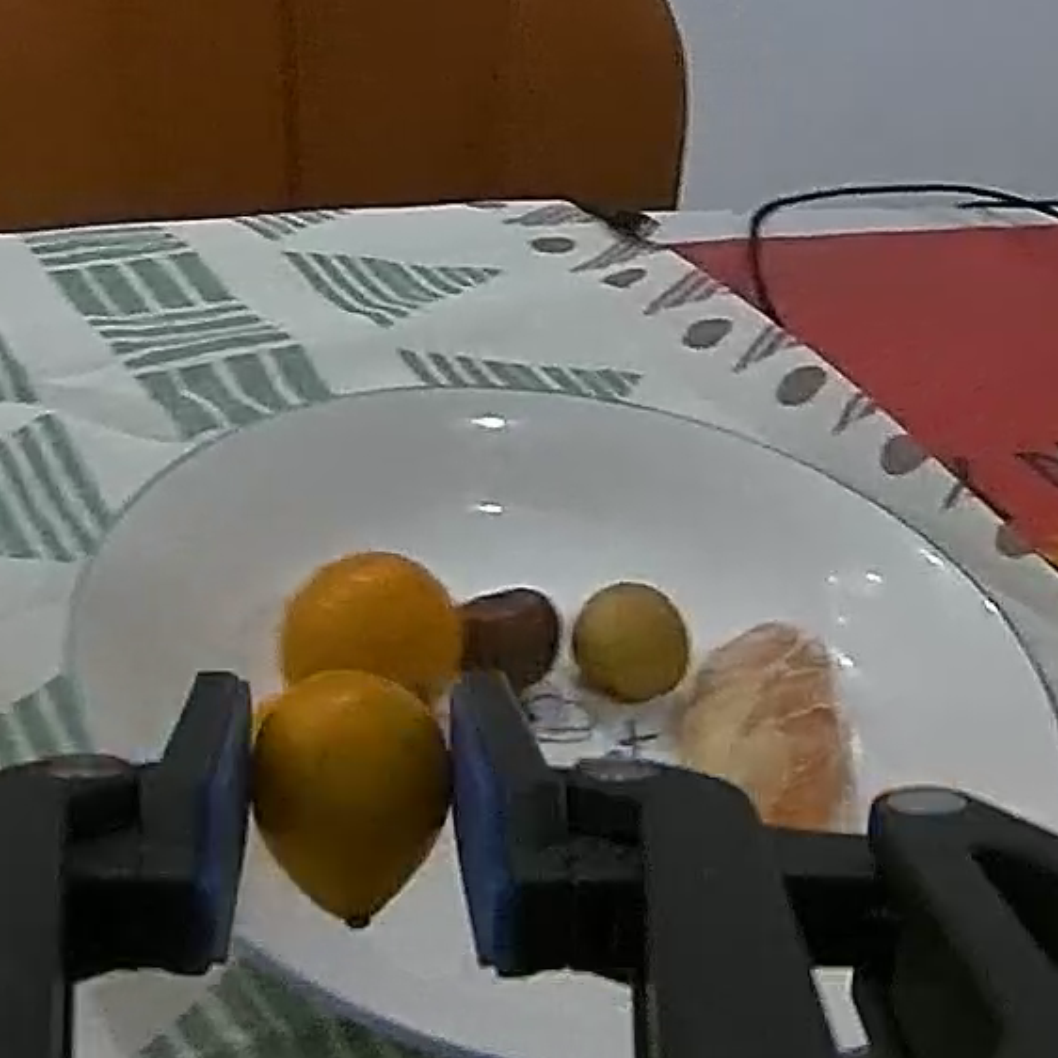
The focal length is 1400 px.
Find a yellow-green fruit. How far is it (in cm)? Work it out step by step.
Pixel: (631, 639)
Endpoints: (631, 582), (631, 705)
Span in pixels = 705 - 582 = 123 px
Physical span ~ 2.8 cm
Depth = focal length * physical span / span in pixels = 1400 * 2.8 / 123 = 31.9 cm
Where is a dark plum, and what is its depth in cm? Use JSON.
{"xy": [509, 629], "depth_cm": 29.6}
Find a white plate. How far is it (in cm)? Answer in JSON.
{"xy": [900, 546], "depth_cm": 31.8}
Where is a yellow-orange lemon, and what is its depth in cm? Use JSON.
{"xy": [351, 791], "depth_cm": 12.9}
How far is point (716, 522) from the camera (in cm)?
33.9
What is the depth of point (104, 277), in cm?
47.3
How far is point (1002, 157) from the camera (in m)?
0.958
